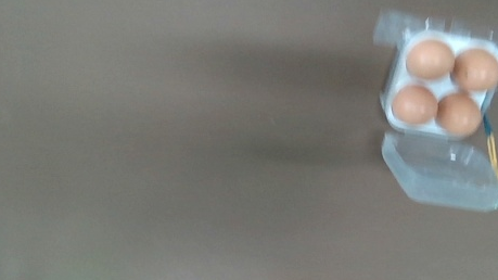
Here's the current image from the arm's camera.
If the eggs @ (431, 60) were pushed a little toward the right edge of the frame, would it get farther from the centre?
yes
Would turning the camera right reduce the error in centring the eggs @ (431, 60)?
yes
